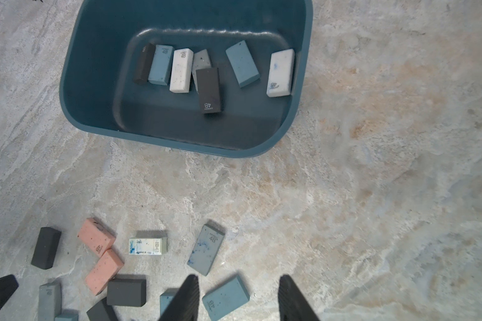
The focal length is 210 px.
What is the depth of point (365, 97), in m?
0.22
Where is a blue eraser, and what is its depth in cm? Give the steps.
Position in the image: (238, 52)
Edges: (234, 45), (250, 83)
Span in pixels = √((250 - 234)² + (83 - 45)²) = 41 px
Real span ≈ 4.8 cm
Depth = focal length · real span / span in pixels = 210 · 4.8 / 41 = 24.6 cm
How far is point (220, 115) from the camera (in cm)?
24.4
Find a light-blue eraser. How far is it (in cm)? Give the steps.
Position in the image: (159, 74)
Edges: (157, 84), (165, 45)
Span in pixels = √((165 - 157)² + (84 - 45)²) = 40 px
Real span ≈ 4.8 cm
Depth = focal length · real span / span in pixels = 210 · 4.8 / 40 = 25.2 cm
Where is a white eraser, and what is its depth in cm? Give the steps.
Position in the image: (283, 57)
Edges: (278, 96), (283, 50)
Span in pixels = √((283 - 278)² + (96 - 50)²) = 46 px
Real span ≈ 4.7 cm
Depth = focal length · real span / span in pixels = 210 · 4.7 / 46 = 21.5 cm
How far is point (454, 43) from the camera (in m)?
0.21
